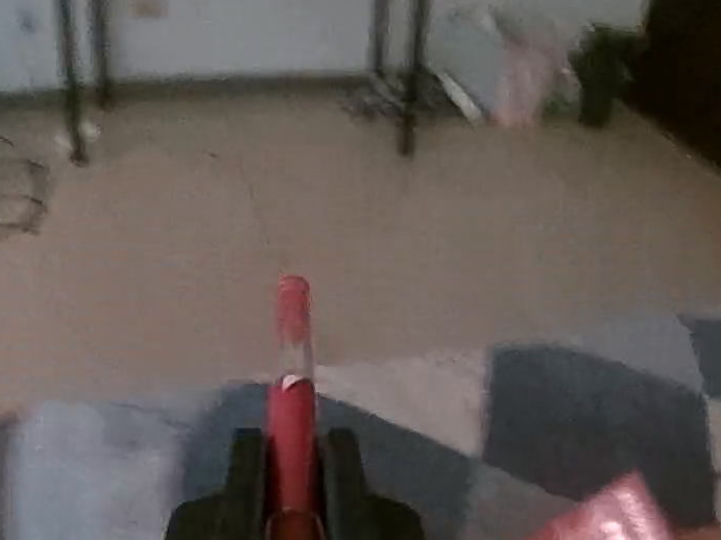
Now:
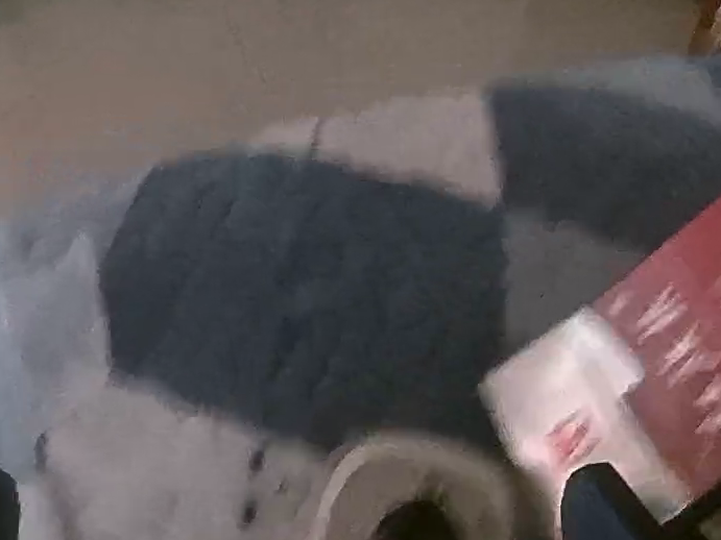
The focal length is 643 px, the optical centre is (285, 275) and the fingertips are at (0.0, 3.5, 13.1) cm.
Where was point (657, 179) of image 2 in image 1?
[610, 442]
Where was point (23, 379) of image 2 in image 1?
[101, 535]
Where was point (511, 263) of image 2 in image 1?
[473, 504]
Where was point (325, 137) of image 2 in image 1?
[357, 385]
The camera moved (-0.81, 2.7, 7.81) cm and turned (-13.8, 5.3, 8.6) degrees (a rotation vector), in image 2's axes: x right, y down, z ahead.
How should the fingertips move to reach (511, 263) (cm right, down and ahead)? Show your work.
Match in image 1: (473, 504)
Lens distortion: too large to triangulate
Depth by eye ≈ 20.3 cm
Right of the camera ≈ 7.5 cm
Down from the camera ≈ -0.4 cm
Offset = (right, down, depth) − fingertips = (7.5, -0.4, 20.3) − (0.0, 3.5, 13.1) = (7.5, -3.9, 7.2) cm
Would the fingertips close on that exact spot? no
